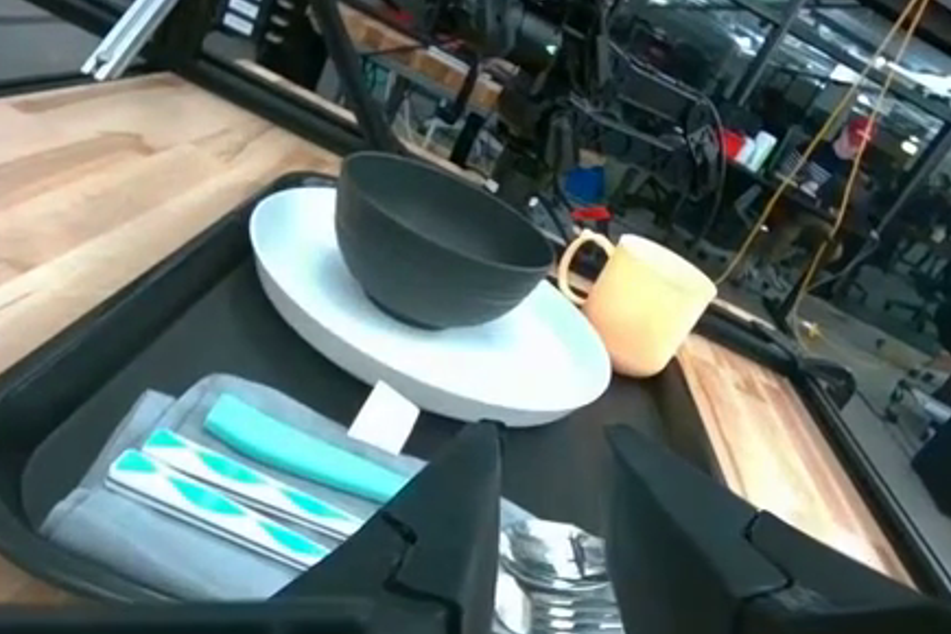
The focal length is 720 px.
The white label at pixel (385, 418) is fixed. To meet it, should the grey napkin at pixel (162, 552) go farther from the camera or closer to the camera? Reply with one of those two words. Farther
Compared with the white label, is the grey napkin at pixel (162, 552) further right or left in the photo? Left
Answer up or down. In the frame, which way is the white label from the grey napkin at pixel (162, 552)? Up
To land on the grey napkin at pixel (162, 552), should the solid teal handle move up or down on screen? Down
